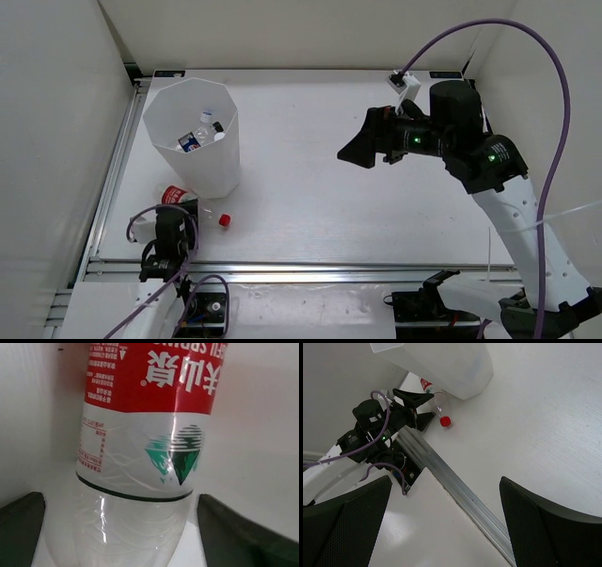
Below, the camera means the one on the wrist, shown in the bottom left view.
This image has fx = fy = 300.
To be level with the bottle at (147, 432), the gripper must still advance 0.8 centimeters.
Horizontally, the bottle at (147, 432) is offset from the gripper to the right.
